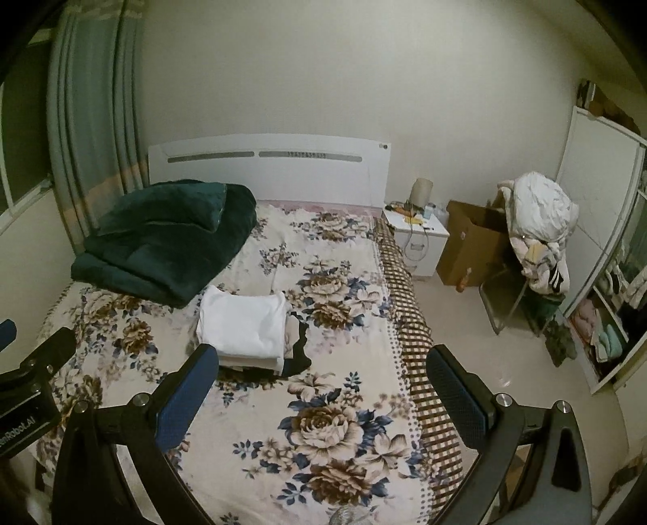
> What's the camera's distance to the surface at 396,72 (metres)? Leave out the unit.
1.264
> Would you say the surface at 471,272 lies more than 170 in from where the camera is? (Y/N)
N
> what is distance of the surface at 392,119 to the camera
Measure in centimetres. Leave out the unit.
150.6
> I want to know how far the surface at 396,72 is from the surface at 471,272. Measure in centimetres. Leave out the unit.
172.1
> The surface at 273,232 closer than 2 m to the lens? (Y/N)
Y
